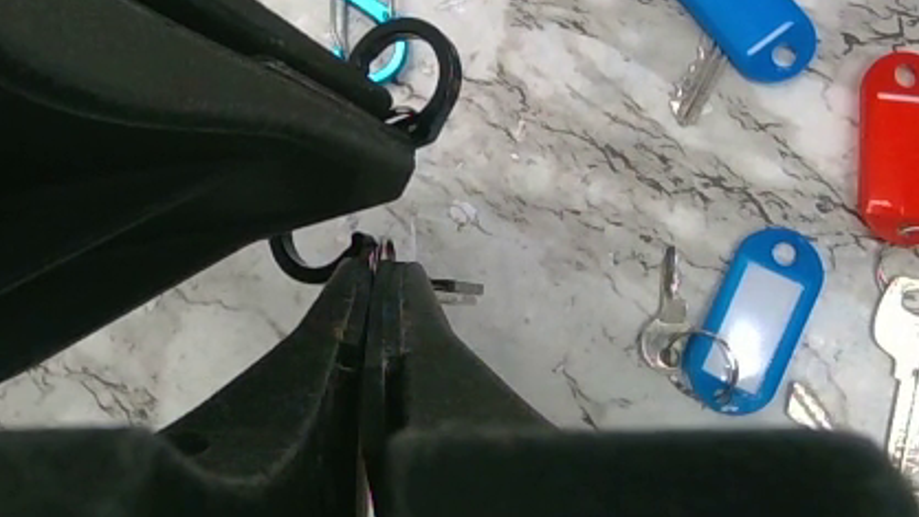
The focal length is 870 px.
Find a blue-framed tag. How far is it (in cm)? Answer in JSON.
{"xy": [737, 353], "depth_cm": 21.3}
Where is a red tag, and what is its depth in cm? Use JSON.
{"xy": [904, 119], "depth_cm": 21.3}
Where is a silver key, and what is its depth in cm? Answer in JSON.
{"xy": [689, 97], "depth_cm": 23.0}
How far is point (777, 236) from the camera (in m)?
0.218
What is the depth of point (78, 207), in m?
0.109
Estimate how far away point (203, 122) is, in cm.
9.8
